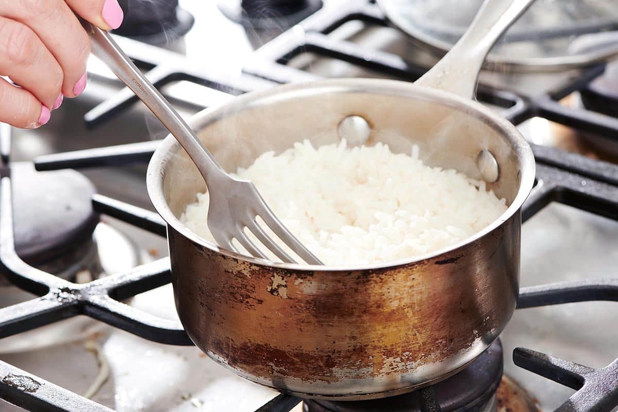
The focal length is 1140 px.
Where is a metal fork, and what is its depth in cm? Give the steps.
Location: (220, 185)
Opposite edges: (83, 20), (285, 261)
Size in the image = √((285 - 83)² + (261 - 20)²) = 314 px
Physical size ≈ 13.3 cm
Depth = focal length × physical size / size in the image = 1140 × 13.3 / 314 = 48.3 cm
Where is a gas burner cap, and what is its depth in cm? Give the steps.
Location: (50, 212)
Opposite edges: (47, 172), (54, 258)
Size in the image = √((54 - 47)² + (258 - 172)²) = 86 px
Physical size ≈ 4.6 cm
Depth = focal length × physical size / size in the image = 1140 × 4.6 / 86 = 61.0 cm
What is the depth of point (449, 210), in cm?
53.0
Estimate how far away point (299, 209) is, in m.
0.541
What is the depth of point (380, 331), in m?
0.440
